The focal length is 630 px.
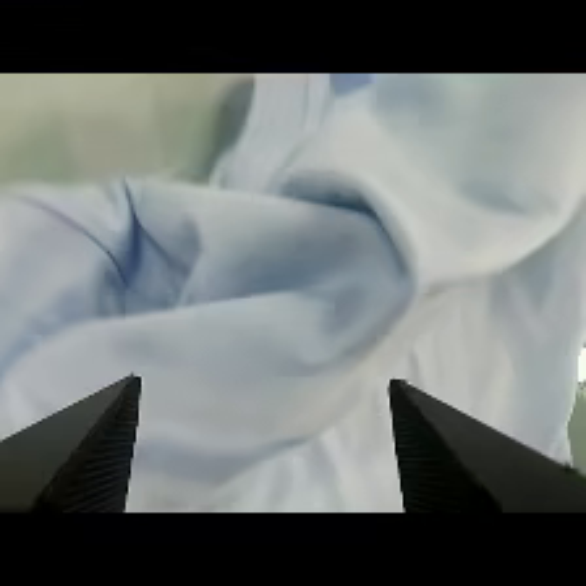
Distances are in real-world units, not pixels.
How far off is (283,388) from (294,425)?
0.071ft

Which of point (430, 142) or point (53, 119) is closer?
point (53, 119)

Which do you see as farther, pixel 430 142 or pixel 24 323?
pixel 430 142

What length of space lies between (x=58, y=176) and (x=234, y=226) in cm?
7.7

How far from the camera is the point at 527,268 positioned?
1.337 ft

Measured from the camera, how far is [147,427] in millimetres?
271

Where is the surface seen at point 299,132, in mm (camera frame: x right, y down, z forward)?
(13, -81, 299)

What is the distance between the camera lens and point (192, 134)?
271 mm

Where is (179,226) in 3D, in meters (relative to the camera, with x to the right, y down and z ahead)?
(-0.040, -0.033, 0.267)

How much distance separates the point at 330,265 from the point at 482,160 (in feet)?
0.396

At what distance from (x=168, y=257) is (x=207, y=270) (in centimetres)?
1.8

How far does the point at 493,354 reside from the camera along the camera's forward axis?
40.5cm

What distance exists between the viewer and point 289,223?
291 mm

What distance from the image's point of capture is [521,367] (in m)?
0.420

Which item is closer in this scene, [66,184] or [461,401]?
[66,184]

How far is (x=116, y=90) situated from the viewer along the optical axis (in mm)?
252

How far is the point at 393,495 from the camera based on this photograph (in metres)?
0.362

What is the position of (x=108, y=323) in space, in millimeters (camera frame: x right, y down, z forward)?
(-68, 8, 258)

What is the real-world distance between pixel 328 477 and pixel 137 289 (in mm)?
147

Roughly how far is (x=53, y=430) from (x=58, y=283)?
161 mm

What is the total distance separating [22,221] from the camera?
236 mm
